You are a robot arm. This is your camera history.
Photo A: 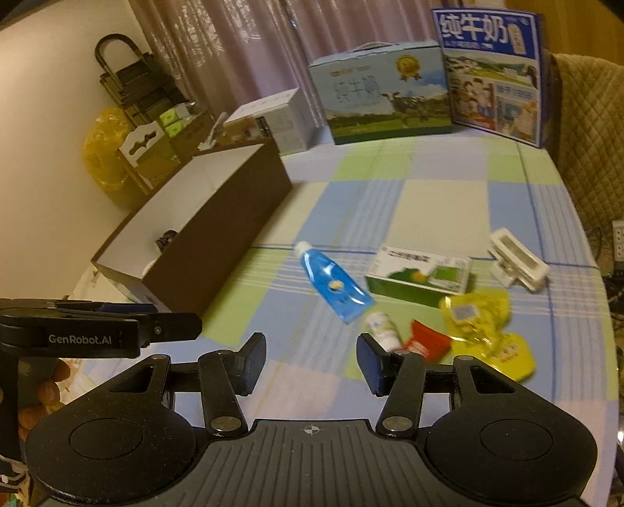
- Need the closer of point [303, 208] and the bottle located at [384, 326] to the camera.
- the bottle located at [384, 326]
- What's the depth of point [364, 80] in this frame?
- 469 millimeters
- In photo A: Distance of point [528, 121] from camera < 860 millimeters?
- yes
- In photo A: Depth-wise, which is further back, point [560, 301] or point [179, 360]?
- point [179, 360]
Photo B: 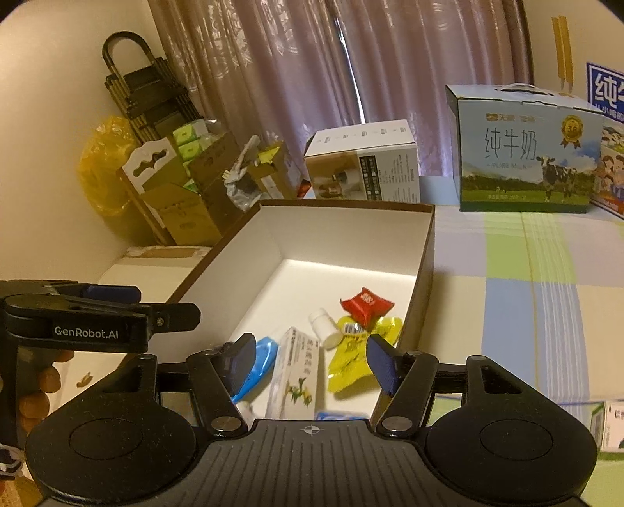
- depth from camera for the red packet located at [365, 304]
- 320 millimeters
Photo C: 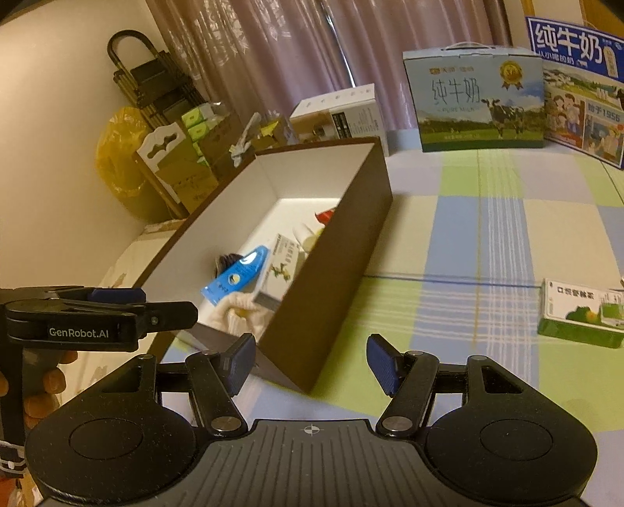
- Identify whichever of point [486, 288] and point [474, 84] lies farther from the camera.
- point [474, 84]
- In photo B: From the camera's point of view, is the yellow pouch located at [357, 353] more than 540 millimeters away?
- no
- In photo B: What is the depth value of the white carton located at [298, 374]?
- 264 millimeters
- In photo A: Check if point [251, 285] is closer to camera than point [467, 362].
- no
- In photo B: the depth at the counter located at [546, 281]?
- 290 millimeters
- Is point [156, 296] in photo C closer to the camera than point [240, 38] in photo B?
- yes
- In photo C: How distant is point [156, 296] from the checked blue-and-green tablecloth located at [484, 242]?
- 439 millimeters
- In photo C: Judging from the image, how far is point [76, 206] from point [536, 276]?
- 1702 millimeters
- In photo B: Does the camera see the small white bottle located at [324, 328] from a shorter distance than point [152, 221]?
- yes
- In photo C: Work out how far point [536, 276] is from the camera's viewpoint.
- 266 millimeters
